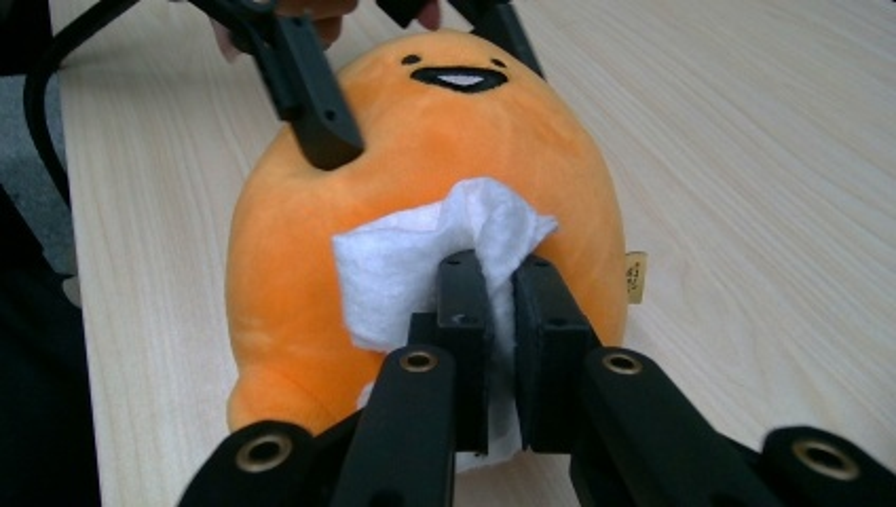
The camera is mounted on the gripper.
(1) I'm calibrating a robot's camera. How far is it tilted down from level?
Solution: 55°
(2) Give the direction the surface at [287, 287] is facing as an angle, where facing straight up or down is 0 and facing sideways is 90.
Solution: 37°
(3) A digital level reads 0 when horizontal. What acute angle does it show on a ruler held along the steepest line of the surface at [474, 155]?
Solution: 29°
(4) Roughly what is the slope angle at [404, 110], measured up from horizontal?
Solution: 23°
